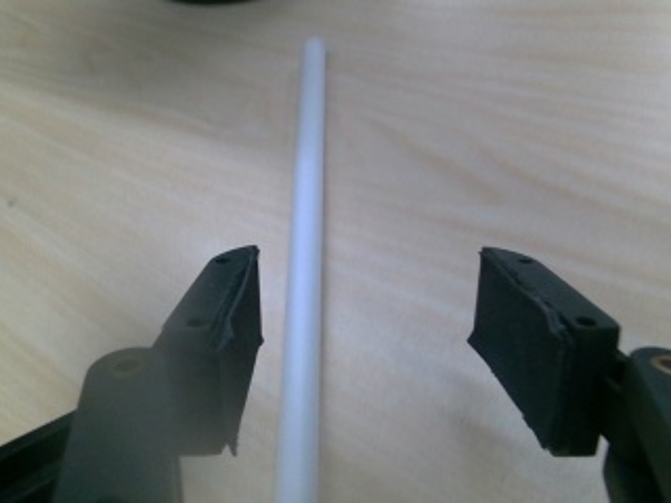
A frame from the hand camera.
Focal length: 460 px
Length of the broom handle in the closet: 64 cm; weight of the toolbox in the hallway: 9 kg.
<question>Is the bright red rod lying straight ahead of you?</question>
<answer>No, the rod is whitish, not red.</answer>
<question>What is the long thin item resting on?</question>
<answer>A light wood-grain surface.</answer>
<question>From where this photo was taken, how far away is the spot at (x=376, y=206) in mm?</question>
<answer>179 mm</answer>
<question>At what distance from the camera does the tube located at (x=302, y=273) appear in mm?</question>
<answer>160 mm</answer>
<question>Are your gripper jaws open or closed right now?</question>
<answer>They are open.</answer>
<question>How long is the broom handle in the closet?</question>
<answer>The broom handle in the closet is 64 cm long.</answer>
